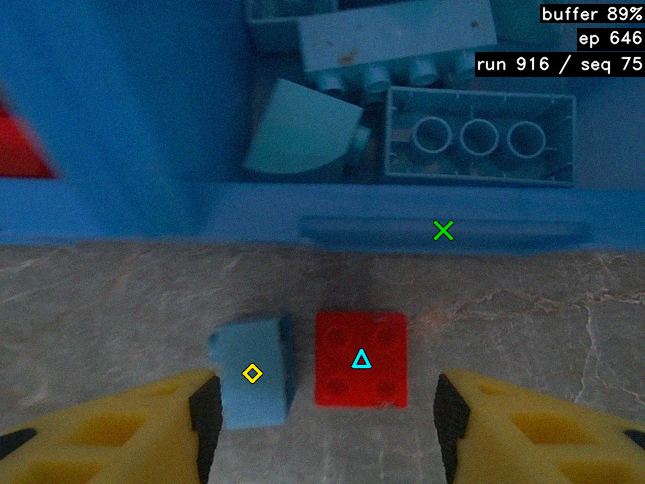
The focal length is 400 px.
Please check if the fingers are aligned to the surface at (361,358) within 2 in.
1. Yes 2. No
1
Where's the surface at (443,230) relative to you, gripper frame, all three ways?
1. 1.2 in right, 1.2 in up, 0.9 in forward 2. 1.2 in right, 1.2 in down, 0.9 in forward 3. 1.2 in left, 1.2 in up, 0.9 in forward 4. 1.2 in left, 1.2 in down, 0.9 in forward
1
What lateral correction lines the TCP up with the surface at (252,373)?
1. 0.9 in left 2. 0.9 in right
1
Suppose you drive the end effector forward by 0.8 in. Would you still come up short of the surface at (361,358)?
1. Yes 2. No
1
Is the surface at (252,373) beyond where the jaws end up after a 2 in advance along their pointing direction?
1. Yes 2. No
2
